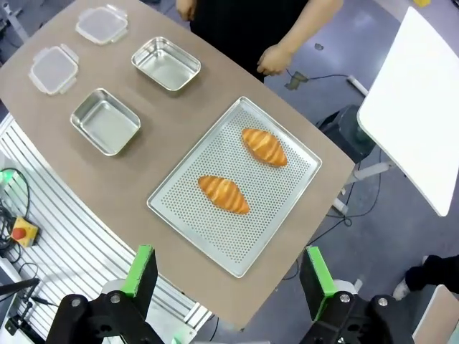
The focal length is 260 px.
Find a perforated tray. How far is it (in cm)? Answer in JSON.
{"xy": [233, 239], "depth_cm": 65.0}
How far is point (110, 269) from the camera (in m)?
0.707
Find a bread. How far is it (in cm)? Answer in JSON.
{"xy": [222, 191], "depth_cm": 62.2}
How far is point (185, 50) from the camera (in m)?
0.740
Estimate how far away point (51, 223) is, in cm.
69.9
